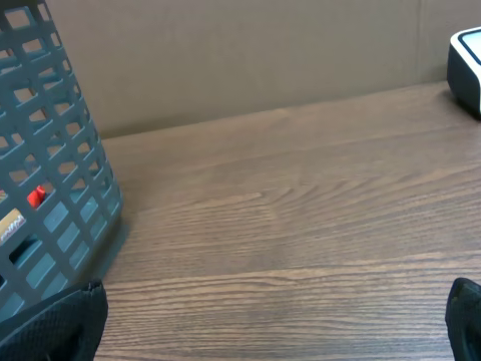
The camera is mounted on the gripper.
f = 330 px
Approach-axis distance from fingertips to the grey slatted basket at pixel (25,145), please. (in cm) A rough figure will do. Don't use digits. Sixteen centimetres
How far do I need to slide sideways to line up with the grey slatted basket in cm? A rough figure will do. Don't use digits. Left: eighteen centimetres
